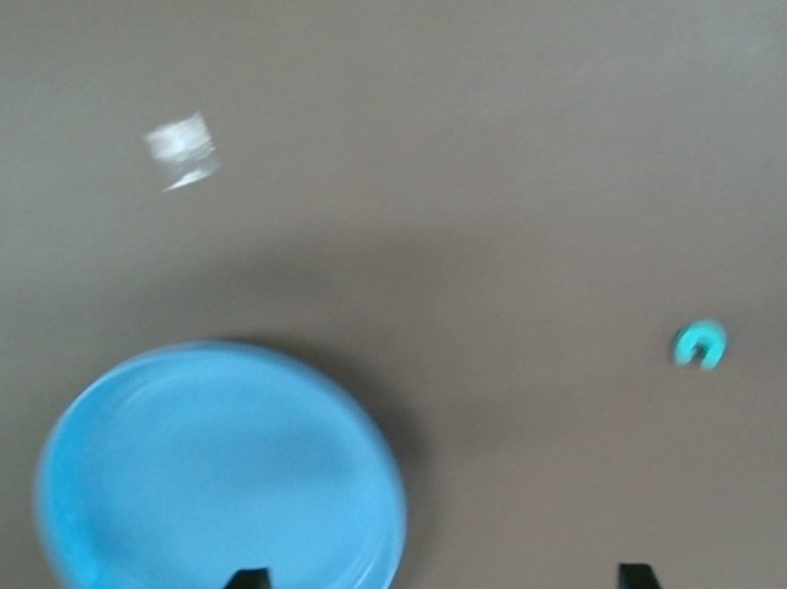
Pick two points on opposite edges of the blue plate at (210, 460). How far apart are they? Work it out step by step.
Real size ≈ 20.0 cm
Opposite edges: (40, 474), (404, 526)
Apparent size = √((404 − 40)² + (526 − 474)²) = 368 px
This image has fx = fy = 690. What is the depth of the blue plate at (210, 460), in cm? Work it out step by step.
Depth = focal length × real size / apparent size = 690 × 20.0 / 368 = 37.5 cm
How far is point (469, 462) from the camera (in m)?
0.394
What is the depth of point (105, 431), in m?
0.383
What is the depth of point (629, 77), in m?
0.342
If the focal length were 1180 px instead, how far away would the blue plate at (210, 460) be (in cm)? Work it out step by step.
Depth = focal length × real size / apparent size = 1180 × 20.0 / 368 = 64.1 cm
